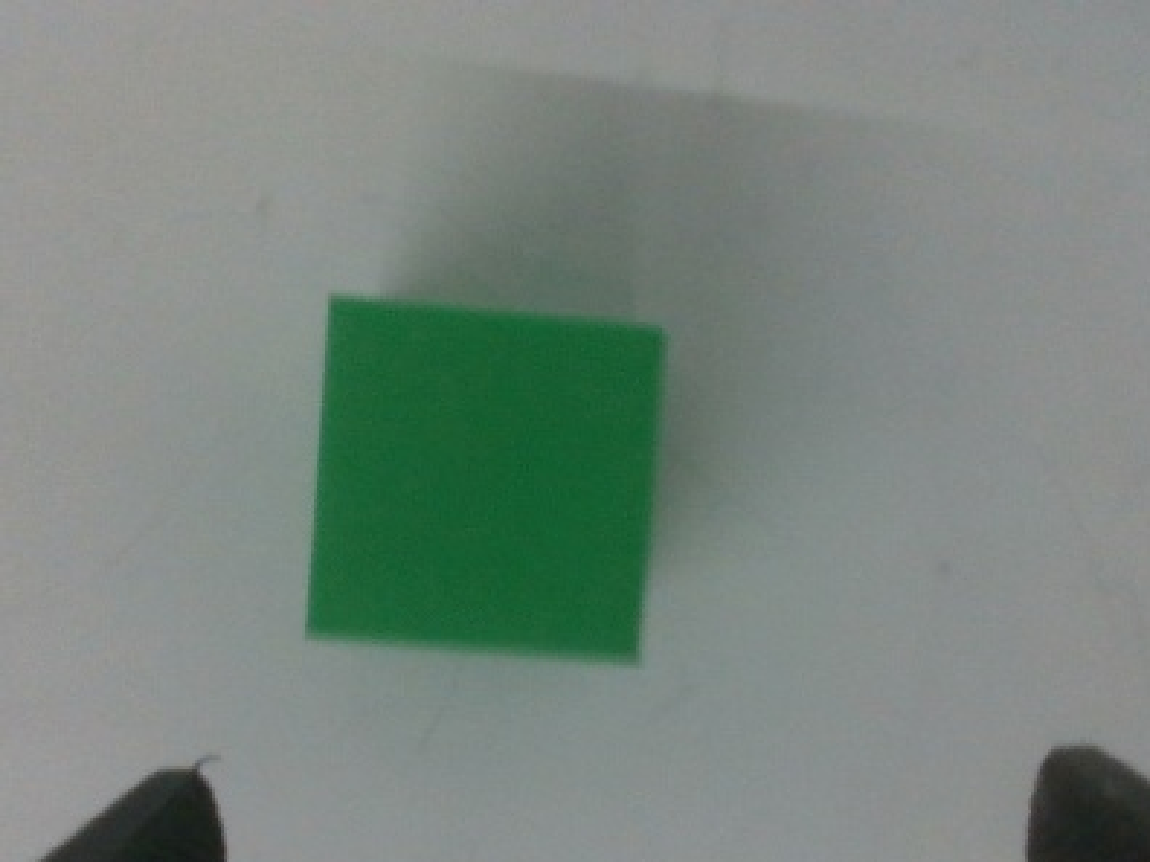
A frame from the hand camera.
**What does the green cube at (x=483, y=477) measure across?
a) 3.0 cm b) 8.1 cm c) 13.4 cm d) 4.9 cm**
d

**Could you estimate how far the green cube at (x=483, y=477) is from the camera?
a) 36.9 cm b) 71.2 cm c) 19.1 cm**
c

